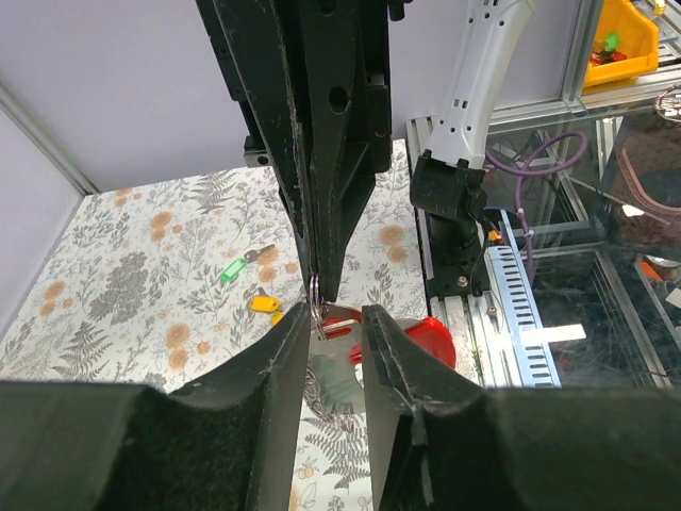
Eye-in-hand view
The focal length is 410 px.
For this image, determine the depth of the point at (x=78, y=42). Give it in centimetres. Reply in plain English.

The depth is 70.2 cm.

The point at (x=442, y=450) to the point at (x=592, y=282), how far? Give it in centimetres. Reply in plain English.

roughly 56.3 cm

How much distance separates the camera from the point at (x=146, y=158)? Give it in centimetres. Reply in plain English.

Roughly 88.5 cm from the viewpoint.

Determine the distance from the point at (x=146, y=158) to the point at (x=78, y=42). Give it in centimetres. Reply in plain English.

roughly 24.1 cm

